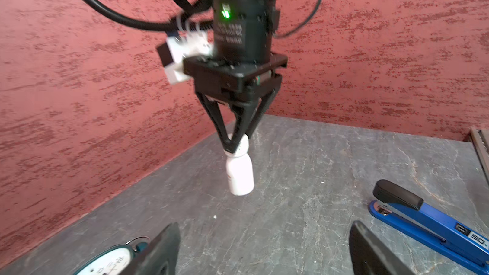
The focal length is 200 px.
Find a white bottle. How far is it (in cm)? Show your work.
Location: (239, 162)
Edges: (226, 167), (251, 163)
Apparent span = √((251 − 226)² + (167 − 163)²) = 25 px
Actual span ≈ 3.3 cm
Depth = focal length × actual span ÷ apparent span = 200 × 3.3 ÷ 25 = 26.4 cm
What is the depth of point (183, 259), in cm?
33.5
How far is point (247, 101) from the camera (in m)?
0.184
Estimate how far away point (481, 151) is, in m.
0.459
